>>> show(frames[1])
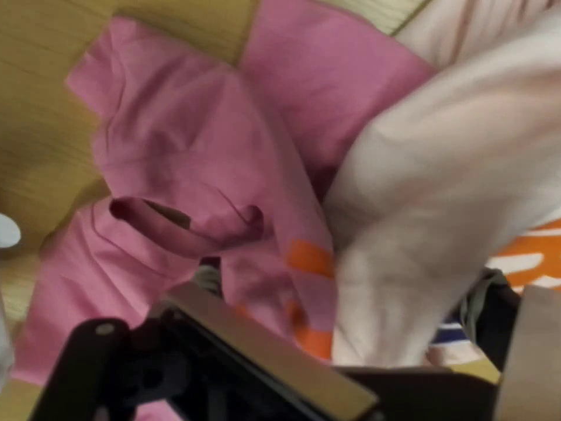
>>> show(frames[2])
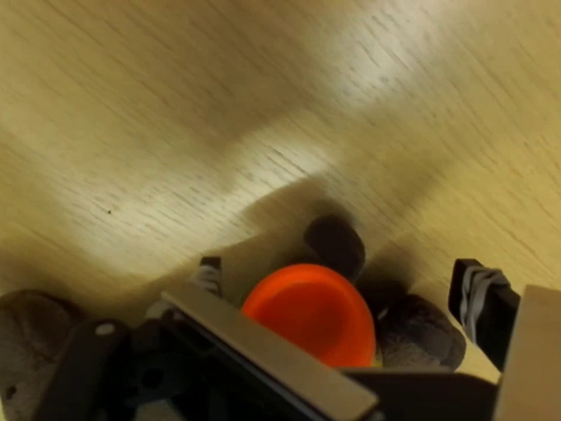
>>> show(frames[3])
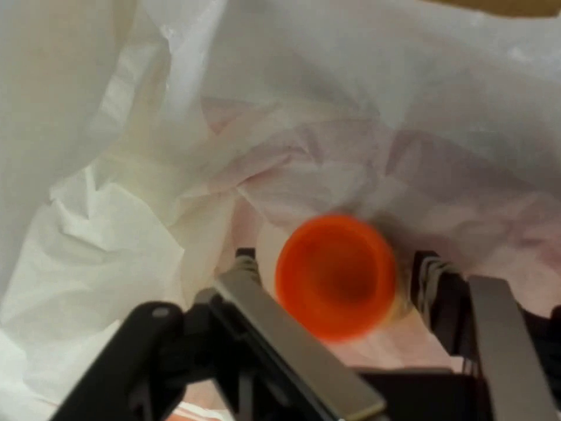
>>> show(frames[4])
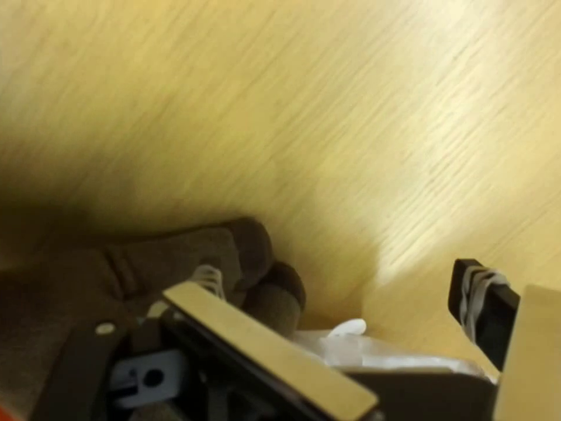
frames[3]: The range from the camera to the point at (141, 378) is 87 millimeters.
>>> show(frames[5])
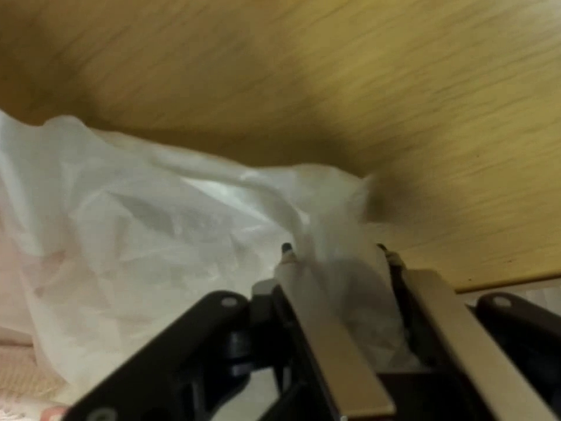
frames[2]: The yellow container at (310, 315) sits 164 millimeters from the camera.
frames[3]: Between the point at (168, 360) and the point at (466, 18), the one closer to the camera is the point at (168, 360).
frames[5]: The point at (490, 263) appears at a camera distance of 191 millimeters.
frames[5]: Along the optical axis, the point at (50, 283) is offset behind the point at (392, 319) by 73 millimeters.
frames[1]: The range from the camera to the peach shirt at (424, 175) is 173 millimeters.
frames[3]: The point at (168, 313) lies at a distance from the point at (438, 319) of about 95 millimeters.
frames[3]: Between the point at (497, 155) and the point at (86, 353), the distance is 197 millimeters.
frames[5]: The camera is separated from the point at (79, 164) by 161 millimeters.
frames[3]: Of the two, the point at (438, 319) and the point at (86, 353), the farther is the point at (86, 353).
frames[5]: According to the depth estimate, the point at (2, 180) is 156 millimeters from the camera.
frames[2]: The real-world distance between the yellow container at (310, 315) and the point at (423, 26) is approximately 116 millimeters.
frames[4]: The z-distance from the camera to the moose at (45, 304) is 143 millimeters.
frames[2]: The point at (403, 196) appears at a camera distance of 197 millimeters.
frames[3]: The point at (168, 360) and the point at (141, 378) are 18 millimeters apart.
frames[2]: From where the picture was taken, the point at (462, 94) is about 176 millimeters away.
